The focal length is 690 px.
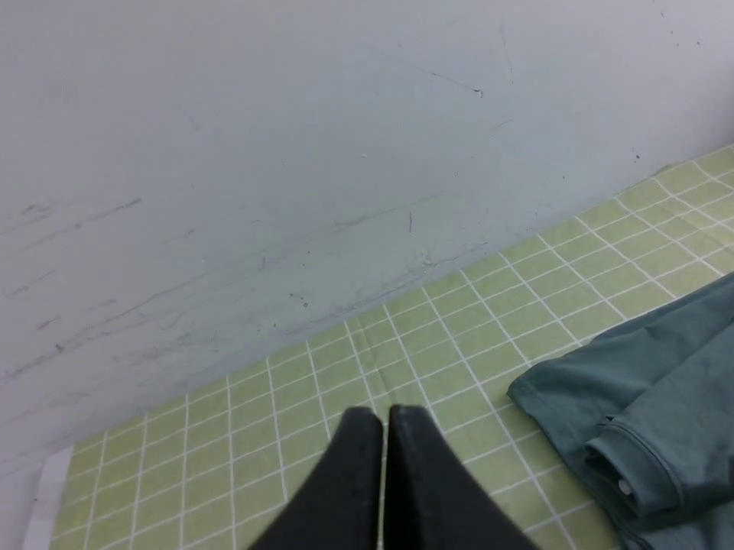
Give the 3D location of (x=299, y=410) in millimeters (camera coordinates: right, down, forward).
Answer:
(-68, 137, 696)

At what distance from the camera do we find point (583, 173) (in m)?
0.784

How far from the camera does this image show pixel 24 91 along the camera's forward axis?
580 millimetres

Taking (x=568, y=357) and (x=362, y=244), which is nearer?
(x=568, y=357)

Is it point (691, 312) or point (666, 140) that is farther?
point (666, 140)

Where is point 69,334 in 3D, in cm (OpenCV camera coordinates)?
(-30.9, 6.3, 72.1)

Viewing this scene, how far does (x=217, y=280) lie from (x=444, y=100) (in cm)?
30.0

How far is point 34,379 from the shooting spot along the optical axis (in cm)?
73.9

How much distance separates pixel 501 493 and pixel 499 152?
0.369 metres

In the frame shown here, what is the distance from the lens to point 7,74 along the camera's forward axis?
571 mm

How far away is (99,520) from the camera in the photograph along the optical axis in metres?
0.658

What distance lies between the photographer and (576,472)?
1.649ft

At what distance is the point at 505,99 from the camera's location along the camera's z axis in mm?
706

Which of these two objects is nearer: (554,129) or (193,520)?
(193,520)

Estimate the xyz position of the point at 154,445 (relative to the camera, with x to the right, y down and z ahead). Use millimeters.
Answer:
(-224, 181, 729)

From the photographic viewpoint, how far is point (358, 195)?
0.722 metres

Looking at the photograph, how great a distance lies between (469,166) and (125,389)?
1.485 feet

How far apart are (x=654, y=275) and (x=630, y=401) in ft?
0.614

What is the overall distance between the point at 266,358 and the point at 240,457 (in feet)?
0.513

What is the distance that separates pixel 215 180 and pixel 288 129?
0.284ft

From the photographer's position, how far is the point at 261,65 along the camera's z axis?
620 mm
